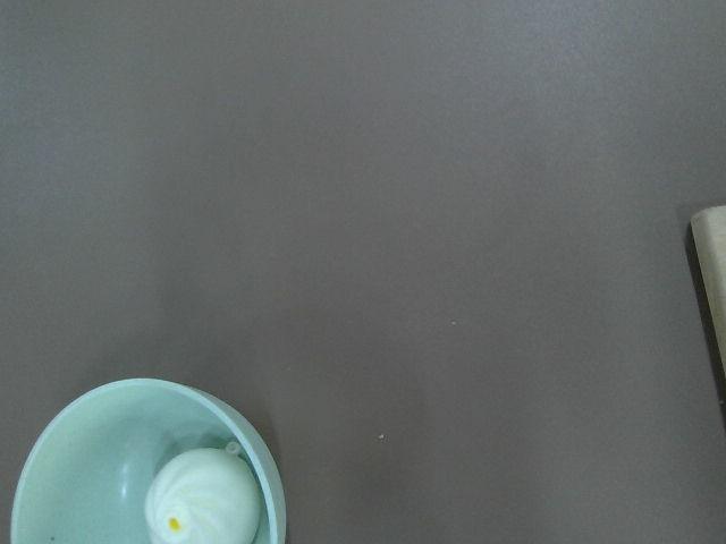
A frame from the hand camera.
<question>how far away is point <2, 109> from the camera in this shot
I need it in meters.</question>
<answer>0.351 meters</answer>
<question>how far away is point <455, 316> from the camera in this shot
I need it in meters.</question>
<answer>0.270 meters</answer>
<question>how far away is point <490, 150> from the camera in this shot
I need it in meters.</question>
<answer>0.278 meters</answer>
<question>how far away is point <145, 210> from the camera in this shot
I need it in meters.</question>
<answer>0.318 meters</answer>
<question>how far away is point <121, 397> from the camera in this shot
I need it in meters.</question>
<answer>0.253 meters</answer>
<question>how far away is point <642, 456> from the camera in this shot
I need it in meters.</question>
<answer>0.244 meters</answer>
